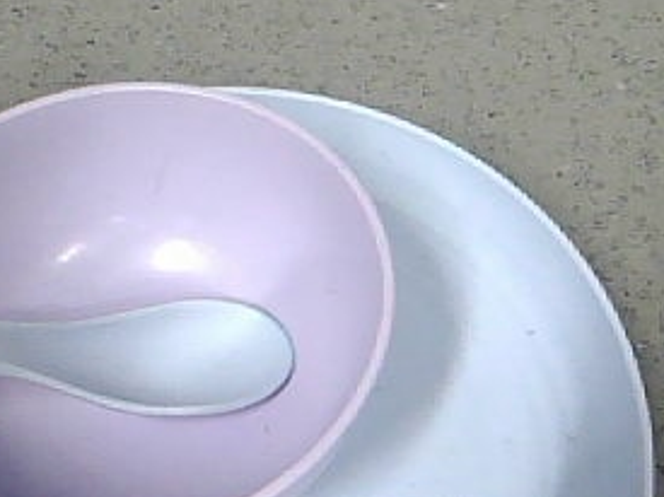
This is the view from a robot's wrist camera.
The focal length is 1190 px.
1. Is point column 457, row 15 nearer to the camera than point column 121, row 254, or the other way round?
Point column 121, row 254
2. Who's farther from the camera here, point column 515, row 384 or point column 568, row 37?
Point column 568, row 37
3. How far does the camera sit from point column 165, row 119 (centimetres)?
32.8 cm
